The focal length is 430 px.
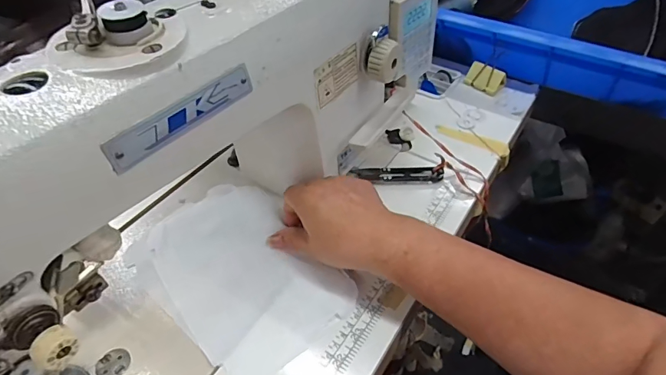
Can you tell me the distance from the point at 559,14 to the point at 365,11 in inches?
20.83

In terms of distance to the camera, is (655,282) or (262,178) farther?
(655,282)

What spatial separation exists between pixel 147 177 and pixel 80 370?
0.626 ft

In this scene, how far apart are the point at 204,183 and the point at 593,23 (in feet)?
2.488

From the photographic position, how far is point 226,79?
0.295 metres

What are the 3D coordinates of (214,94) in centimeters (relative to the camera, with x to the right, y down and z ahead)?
(-7.6, -6.1, 29.1)

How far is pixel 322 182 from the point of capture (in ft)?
1.290

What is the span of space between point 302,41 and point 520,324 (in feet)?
0.879

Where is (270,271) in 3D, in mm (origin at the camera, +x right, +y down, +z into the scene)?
(-56, 77, 411)

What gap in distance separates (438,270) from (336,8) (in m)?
0.230

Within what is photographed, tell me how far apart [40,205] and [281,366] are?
0.676 feet

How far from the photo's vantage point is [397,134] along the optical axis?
20.95 inches

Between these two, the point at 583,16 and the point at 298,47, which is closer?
the point at 298,47

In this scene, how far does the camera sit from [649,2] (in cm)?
61.1

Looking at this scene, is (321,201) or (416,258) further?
(321,201)

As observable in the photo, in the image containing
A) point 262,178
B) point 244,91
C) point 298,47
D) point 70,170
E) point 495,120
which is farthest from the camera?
point 495,120

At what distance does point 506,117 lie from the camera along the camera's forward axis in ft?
1.789

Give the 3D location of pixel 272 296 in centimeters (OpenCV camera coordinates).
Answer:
(-5.2, 9.5, 39.5)

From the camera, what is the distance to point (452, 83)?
605 millimetres

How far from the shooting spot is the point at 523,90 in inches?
22.92

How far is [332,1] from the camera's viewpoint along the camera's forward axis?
35.6cm

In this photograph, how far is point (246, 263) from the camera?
418 millimetres

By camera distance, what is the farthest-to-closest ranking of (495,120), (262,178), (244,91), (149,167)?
1. (495,120)
2. (262,178)
3. (244,91)
4. (149,167)
